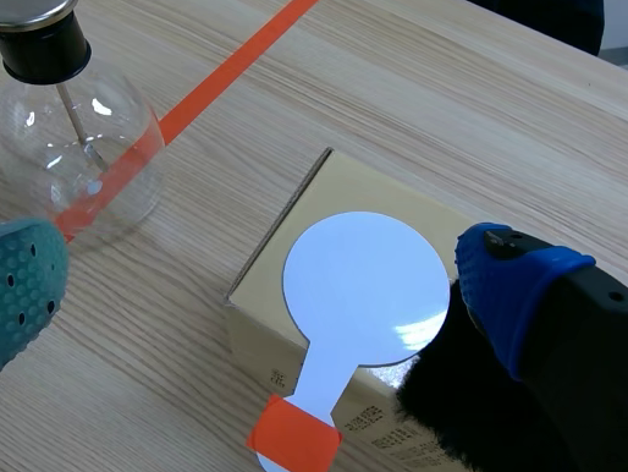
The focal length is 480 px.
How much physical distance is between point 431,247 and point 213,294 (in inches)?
5.98

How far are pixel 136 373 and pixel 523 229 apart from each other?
28.2 centimetres

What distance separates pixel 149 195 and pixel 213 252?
5.6 cm

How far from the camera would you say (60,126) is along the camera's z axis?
9.42 inches

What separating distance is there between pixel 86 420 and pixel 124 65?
27.8cm

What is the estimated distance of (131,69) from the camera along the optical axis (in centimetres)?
39.0

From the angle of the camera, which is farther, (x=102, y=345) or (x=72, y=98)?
(x=102, y=345)

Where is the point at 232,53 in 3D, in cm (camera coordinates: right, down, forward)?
(-7.1, -15.9, 41.1)

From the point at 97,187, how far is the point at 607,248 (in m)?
0.35

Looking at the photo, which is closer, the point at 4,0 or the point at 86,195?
the point at 4,0

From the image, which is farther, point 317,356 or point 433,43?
point 433,43

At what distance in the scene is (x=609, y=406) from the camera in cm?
7.2

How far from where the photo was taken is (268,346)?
0.21 m

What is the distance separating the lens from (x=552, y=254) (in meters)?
0.09

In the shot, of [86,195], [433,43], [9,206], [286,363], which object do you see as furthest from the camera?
[433,43]

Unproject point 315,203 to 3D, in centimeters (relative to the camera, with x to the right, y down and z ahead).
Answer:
(0.1, -1.5, 22.2)

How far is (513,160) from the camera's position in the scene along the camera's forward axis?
384mm

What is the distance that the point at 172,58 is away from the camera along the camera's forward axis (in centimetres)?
40.1

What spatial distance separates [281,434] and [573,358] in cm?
11.9

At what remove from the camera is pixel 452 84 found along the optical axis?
420 millimetres

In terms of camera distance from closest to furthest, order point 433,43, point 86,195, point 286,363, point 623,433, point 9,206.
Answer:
1. point 623,433
2. point 286,363
3. point 86,195
4. point 9,206
5. point 433,43

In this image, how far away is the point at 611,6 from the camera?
134.8cm

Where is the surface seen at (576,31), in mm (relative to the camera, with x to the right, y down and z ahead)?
(304, -238, 550)
